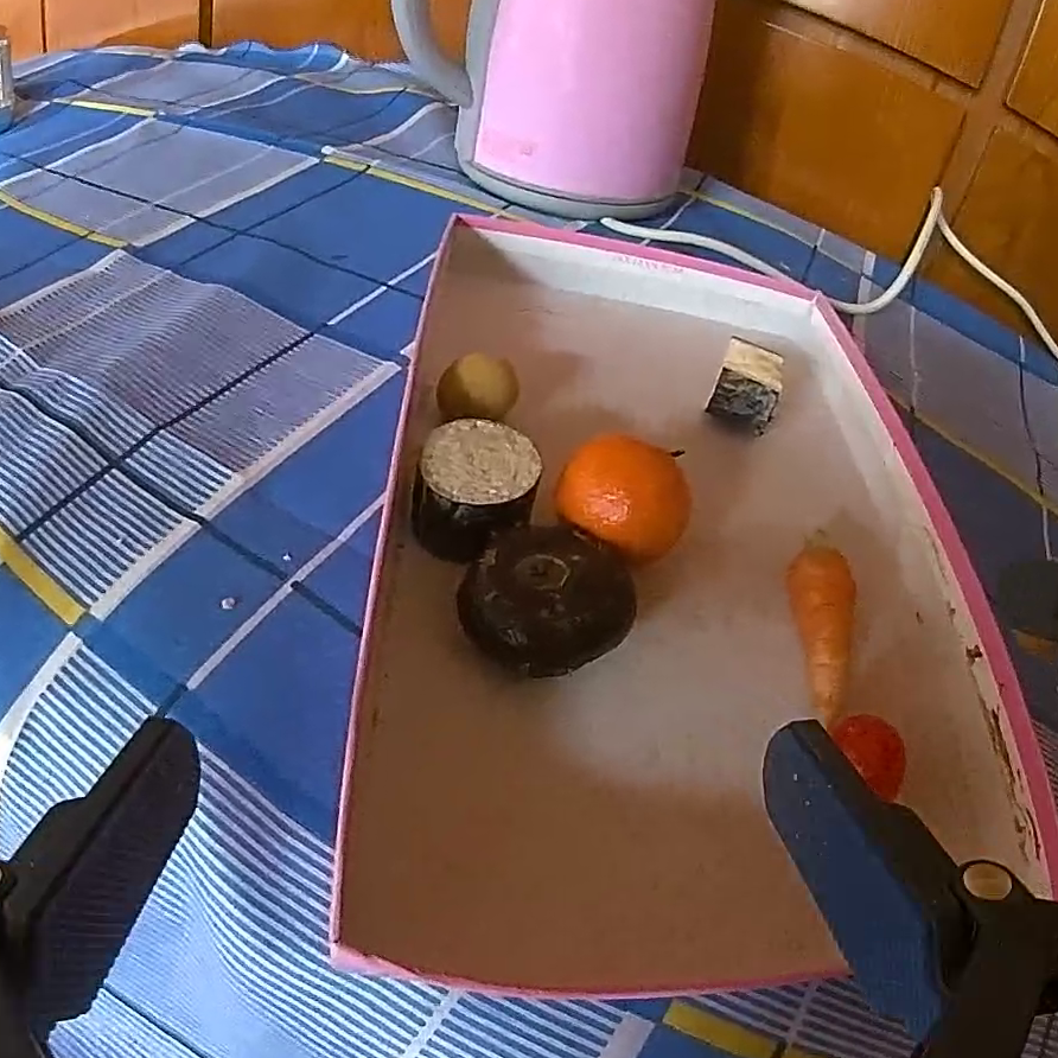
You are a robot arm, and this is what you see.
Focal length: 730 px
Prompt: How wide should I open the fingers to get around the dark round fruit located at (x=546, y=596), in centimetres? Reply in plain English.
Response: Width-wise, the dark round fruit located at (x=546, y=596) comes in at 4.3cm.

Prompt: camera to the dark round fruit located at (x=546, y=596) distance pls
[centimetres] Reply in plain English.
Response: The depth of the dark round fruit located at (x=546, y=596) is 17.6cm.

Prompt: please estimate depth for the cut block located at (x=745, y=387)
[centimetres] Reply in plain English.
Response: In camera coordinates, the cut block located at (x=745, y=387) has a depth of 25.5cm.

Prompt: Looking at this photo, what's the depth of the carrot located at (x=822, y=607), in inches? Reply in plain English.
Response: From the viewpoint of this photo, the carrot located at (x=822, y=607) is 7.8in away.

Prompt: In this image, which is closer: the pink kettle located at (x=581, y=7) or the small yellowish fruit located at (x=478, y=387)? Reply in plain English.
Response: In the comparison between the pink kettle located at (x=581, y=7) and the small yellowish fruit located at (x=478, y=387), the closer to the camera is the small yellowish fruit.

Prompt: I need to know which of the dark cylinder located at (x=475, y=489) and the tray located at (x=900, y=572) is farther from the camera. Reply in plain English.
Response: Of the two, the dark cylinder located at (x=475, y=489) and the tray located at (x=900, y=572), the farther is the tray.

